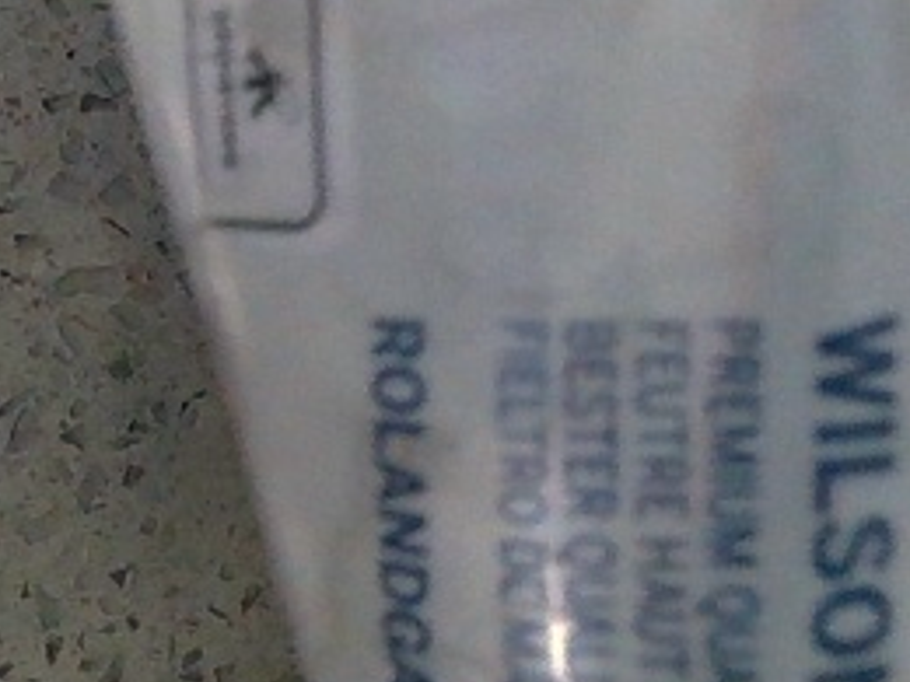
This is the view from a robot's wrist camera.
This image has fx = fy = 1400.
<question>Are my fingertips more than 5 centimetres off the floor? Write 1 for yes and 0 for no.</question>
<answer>0</answer>
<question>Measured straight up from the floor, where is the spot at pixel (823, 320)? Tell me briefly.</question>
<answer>It's 8.2 centimetres up.</answer>
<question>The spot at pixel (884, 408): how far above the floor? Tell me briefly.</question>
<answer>Its height is 8.3 centimetres.</answer>
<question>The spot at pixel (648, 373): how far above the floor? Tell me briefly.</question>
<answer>It's 7.9 centimetres up.</answer>
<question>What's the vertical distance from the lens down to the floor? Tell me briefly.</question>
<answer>The camera is at 12.0 centimetres.</answer>
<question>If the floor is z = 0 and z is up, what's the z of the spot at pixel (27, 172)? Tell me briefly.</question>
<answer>Its height is 0.0 centimetres.</answer>
